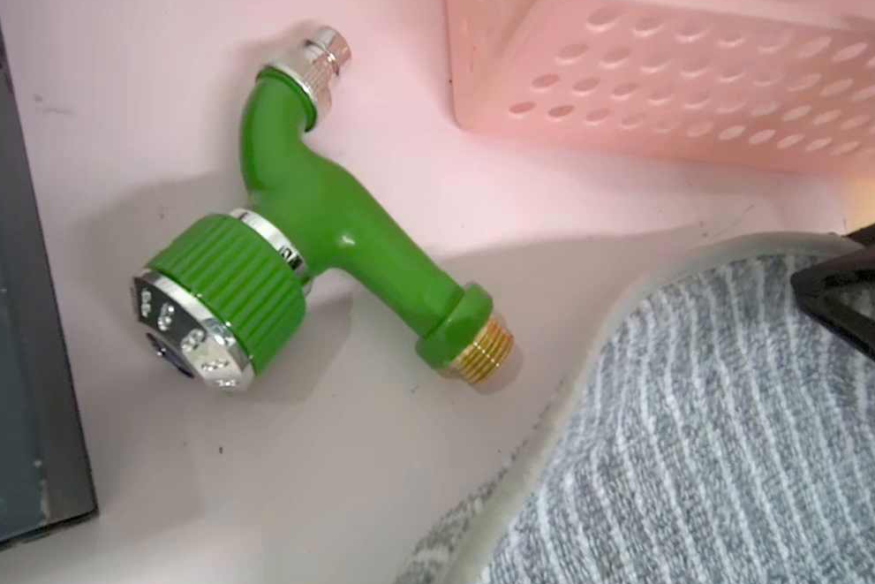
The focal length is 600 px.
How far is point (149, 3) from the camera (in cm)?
19.0
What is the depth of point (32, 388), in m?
0.12
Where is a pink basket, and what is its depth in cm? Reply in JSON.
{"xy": [669, 16], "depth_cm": 15.1}
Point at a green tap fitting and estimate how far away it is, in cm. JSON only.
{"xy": [222, 288], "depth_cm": 14.1}
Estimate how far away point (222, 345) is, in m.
0.14
